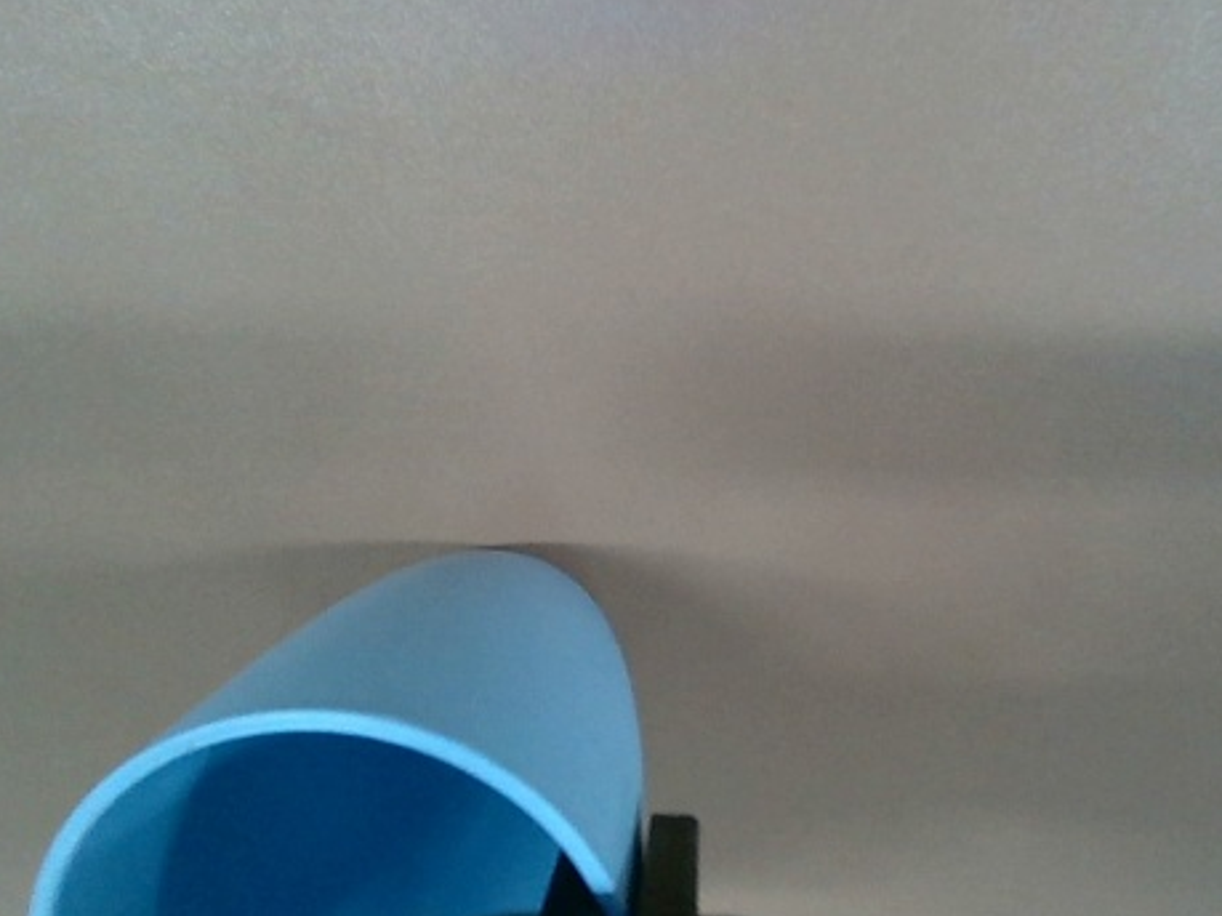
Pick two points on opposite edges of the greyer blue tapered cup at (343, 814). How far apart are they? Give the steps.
Real size ≈ 6.7 cm
Edges: (99, 784), (633, 850)
Size in the image = sqrt((633 - 99)^2 + (850 - 784)^2) = 538 px
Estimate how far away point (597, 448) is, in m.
0.216
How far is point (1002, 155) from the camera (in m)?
0.199
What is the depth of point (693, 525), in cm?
22.1
